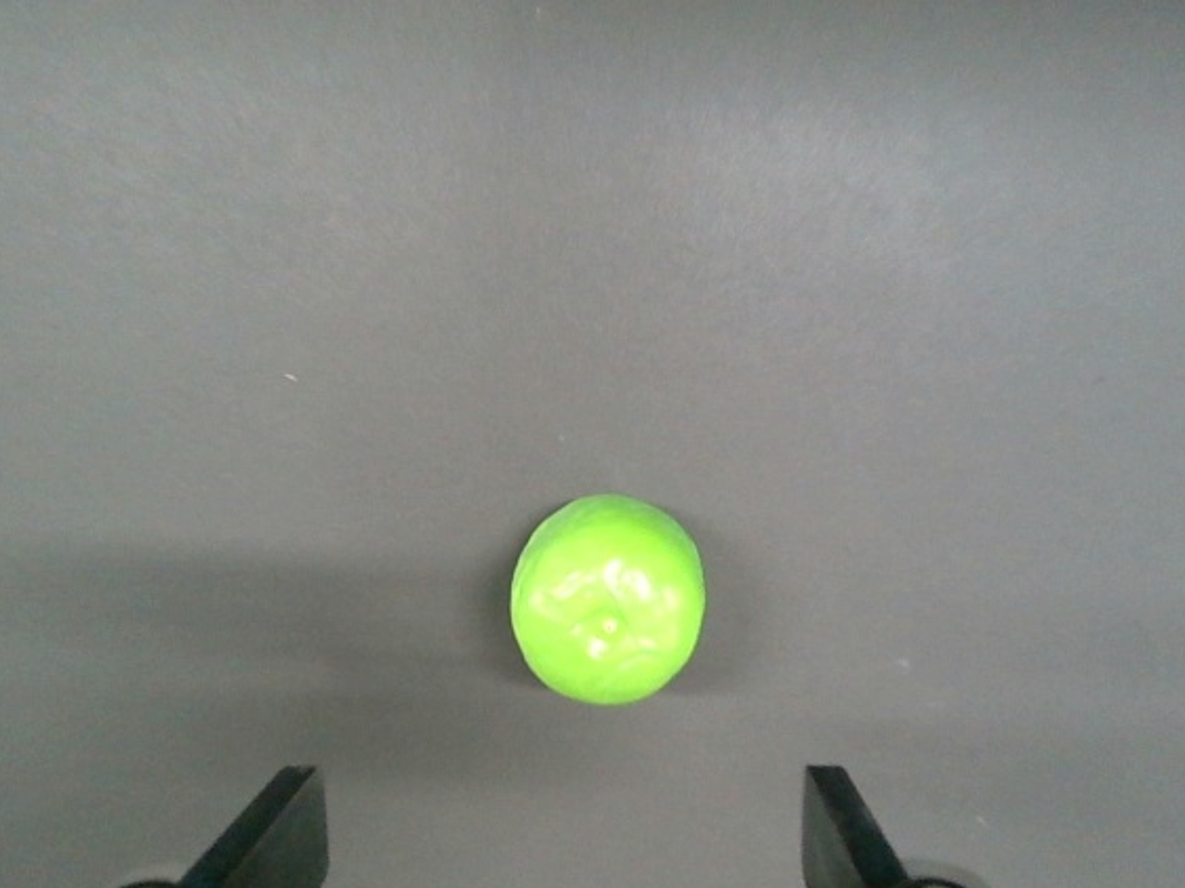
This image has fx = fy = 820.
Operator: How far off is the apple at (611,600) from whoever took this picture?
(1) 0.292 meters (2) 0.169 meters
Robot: 1
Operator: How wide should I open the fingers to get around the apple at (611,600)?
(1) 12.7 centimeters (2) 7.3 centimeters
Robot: 2
